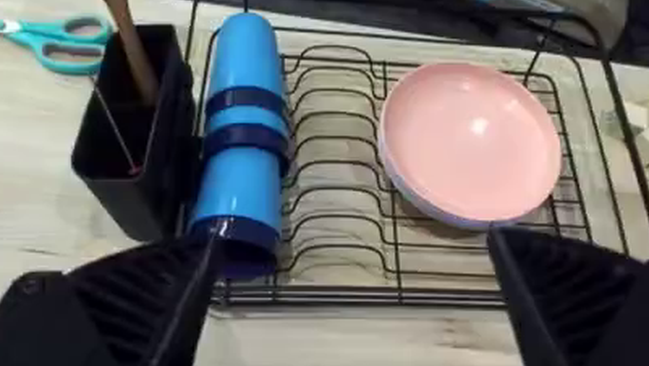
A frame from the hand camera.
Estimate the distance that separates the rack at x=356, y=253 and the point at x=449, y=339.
approx. 11.3 cm
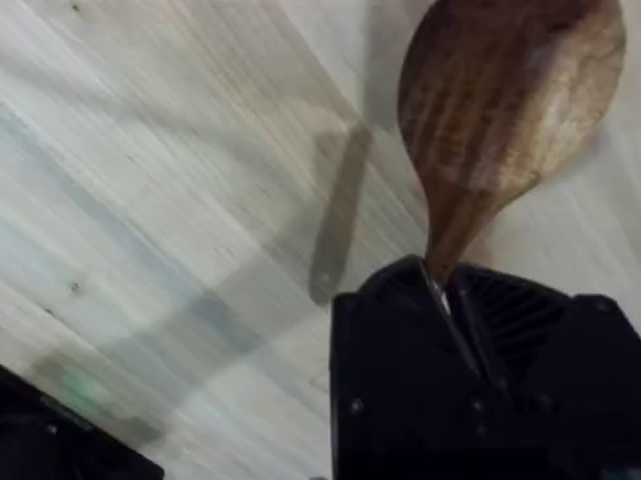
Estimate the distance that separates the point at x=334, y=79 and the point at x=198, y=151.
approx. 8.2 cm
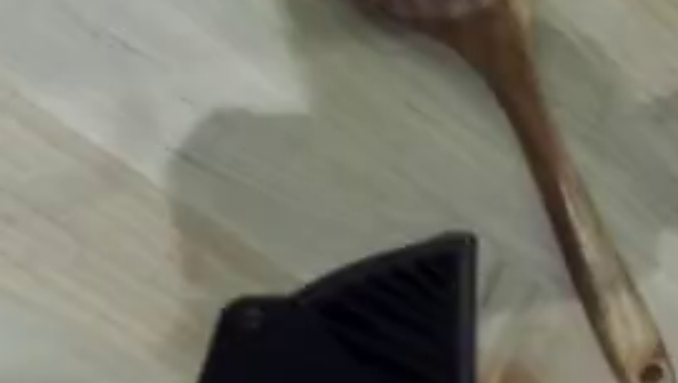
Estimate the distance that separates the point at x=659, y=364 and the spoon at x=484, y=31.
approx. 13.9 cm
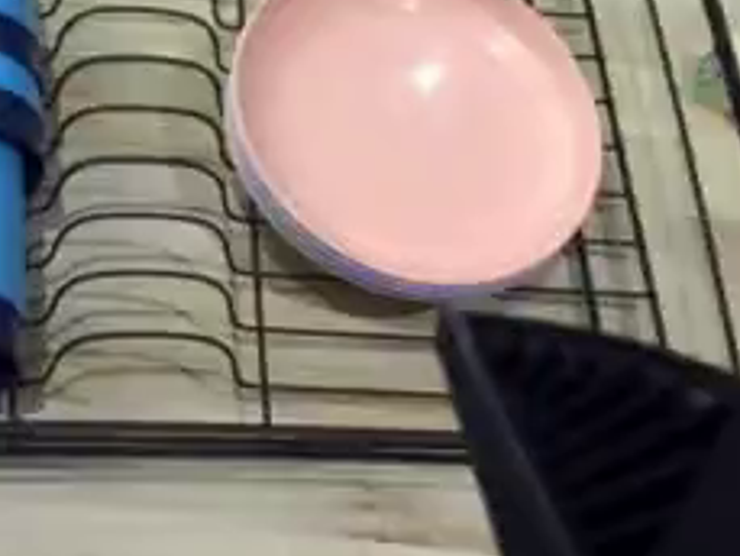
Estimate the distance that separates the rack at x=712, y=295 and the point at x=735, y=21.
approx. 17.9 cm
